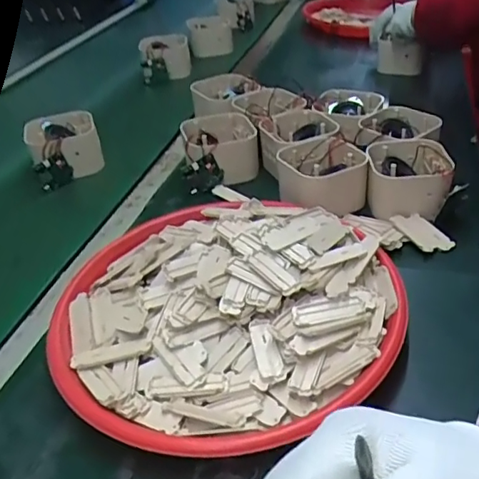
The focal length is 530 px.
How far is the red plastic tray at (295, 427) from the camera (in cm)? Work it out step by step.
Endpoints: (49, 329), (408, 329)
Physical span ≈ 31.2 cm
Span in the image = 408 − 49 = 359 px
Distance from the camera = focal length × physical span / span in the image = 530 × 31.2 / 359 = 46.1 cm
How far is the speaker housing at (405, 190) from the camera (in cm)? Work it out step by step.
Endpoints: (367, 178), (453, 178)
Physical span ≈ 9.9 cm
Span in the image = 453 − 367 = 86 px
Distance from the camera = focal length × physical span / span in the image = 530 × 9.9 / 86 = 61.0 cm
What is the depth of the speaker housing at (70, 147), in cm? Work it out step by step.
Endpoints: (23, 140), (100, 140)
Physical span ≈ 10.5 cm
Span in the image = 100 − 23 = 77 px
Distance from the camera = focal length × physical span / span in the image = 530 × 10.5 / 77 = 72.3 cm
